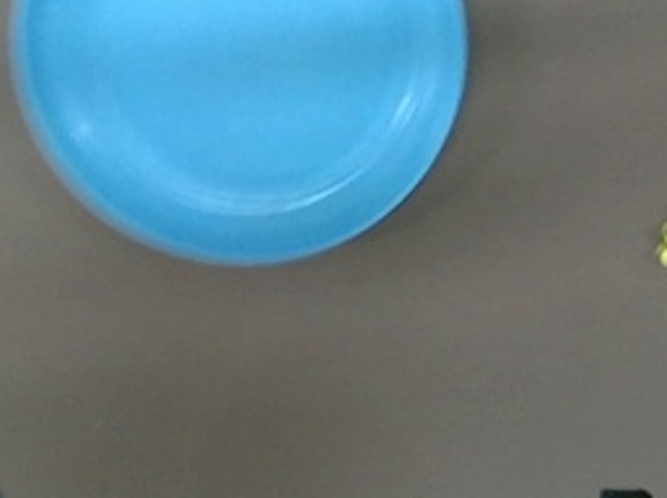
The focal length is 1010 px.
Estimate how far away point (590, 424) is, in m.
0.528
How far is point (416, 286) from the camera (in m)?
0.504
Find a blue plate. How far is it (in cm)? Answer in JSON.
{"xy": [237, 29], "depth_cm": 45.8}
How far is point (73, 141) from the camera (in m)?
0.457
